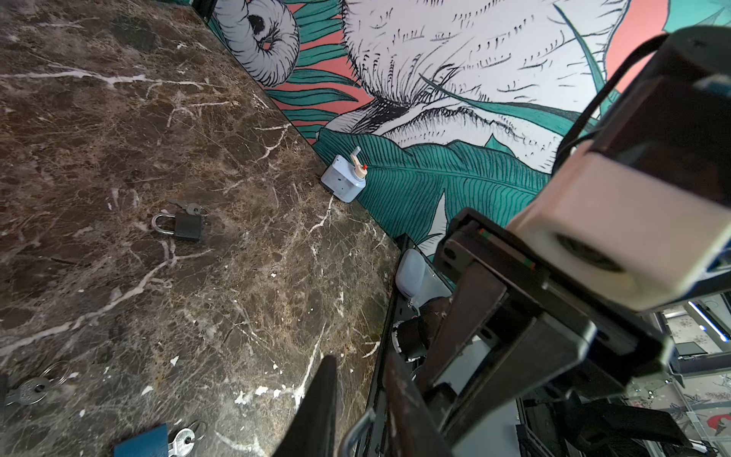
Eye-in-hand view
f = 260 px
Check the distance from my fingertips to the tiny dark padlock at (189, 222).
314 millimeters
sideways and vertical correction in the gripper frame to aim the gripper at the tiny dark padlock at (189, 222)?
left by 208 millimeters, down by 59 millimeters
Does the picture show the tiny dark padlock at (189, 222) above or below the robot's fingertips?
above
